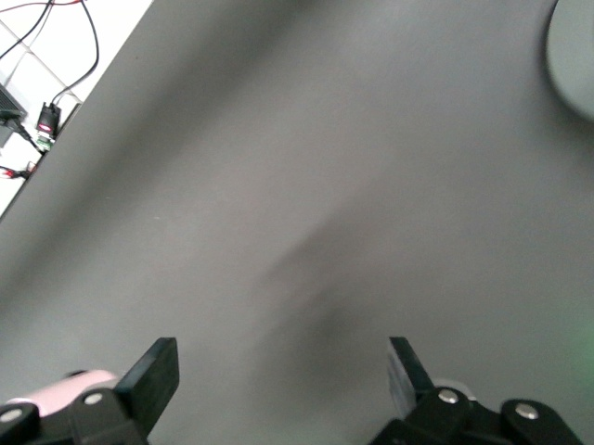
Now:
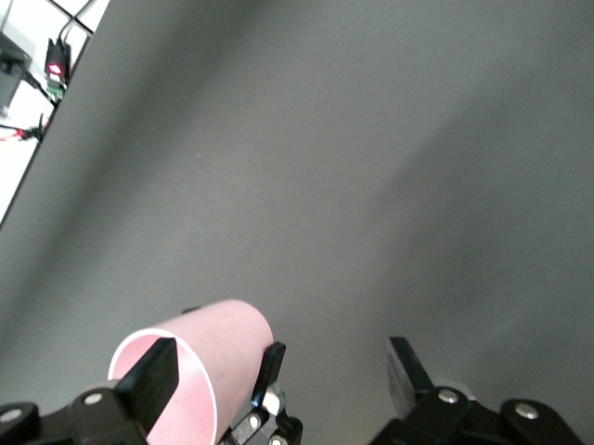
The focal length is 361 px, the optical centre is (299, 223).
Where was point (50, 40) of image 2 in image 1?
[44, 103]
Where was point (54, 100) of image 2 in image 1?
[42, 150]
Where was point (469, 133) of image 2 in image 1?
[382, 241]
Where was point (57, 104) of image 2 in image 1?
[44, 153]
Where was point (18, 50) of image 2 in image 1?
[15, 107]
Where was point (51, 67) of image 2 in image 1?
[42, 126]
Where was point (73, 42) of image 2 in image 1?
[64, 106]
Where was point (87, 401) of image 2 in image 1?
on the gripper
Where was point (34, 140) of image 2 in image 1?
[21, 179]
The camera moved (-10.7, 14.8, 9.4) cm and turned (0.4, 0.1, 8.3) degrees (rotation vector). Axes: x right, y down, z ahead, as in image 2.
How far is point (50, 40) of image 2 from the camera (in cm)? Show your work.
In image 1: (44, 103)
Lens distortion: small
With the camera's turn undone = (44, 103) rotated by (-0.4, -0.1, -8.3) degrees = (29, 144)
Shift in y = 144 - 40 = 104 px
Pixels from centre = 144 - 223 = -79 px
Depth = (focal length · move down - pixels from centre · move ahead) / shift = (361 · 14.8 - (-79) · 9.4) / 104 = (5342.8 - (-742.6)) / 104 = 6085.4 / 104 = 58.5 cm
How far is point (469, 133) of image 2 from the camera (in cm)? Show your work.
In image 1: (382, 241)
Lens distortion: small
With the camera's turn undone = (382, 241) rotated by (-0.4, -0.1, -8.3) degrees = (383, 231)
Shift in y = 231 - 133 = 98 px
Pixels from centre = 231 - 223 = 8 px
Depth = (focal length · move down - pixels from centre · move ahead) / shift = (361 · 14.8 - 8 · 9.4) / 98 = (5342.8 - 75.2) / 98 = 5267.6 / 98 = 53.8 cm
